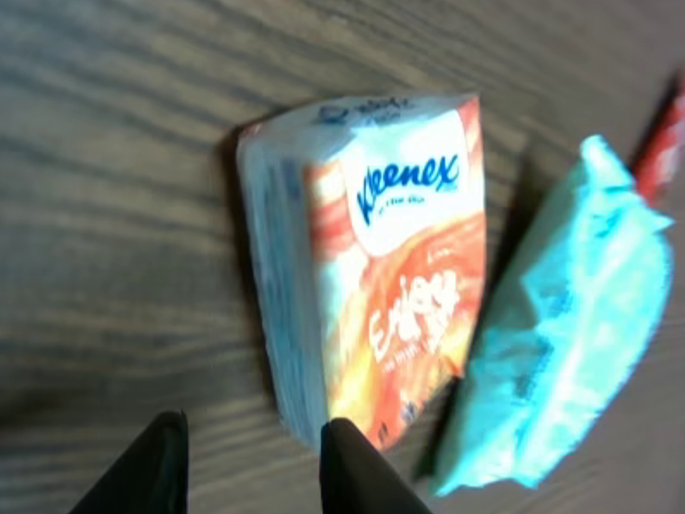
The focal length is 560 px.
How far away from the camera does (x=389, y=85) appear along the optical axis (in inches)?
5.56

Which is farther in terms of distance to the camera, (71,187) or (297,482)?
(297,482)

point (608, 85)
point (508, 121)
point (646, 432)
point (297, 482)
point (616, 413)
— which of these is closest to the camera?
point (297, 482)

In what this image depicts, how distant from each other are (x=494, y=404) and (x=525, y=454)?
0.111ft

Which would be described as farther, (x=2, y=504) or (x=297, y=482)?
(x=297, y=482)

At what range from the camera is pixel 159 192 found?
0.10 metres

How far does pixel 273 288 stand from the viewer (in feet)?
0.38

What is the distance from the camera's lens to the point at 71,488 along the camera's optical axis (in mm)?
103

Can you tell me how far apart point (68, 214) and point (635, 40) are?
0.24 meters

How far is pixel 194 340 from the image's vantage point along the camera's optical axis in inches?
4.58

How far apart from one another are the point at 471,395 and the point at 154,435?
0.465ft

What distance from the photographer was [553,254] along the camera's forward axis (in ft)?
0.63

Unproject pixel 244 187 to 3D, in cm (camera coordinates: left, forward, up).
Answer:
(2.0, 11.1, 1.4)

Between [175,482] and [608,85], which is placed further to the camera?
[608,85]

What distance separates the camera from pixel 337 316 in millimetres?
105

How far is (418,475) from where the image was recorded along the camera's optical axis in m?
0.20

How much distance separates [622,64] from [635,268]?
87 mm

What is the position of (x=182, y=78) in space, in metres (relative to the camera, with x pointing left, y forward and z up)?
(0.029, 0.099, 0.033)

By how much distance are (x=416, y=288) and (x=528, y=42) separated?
107mm

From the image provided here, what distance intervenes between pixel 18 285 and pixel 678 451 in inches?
23.43

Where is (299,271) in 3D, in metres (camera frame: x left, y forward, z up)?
(0.008, 0.106, -0.003)

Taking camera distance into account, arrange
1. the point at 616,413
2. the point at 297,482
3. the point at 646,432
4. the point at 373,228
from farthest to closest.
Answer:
1. the point at 646,432
2. the point at 616,413
3. the point at 297,482
4. the point at 373,228

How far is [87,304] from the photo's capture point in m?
0.10
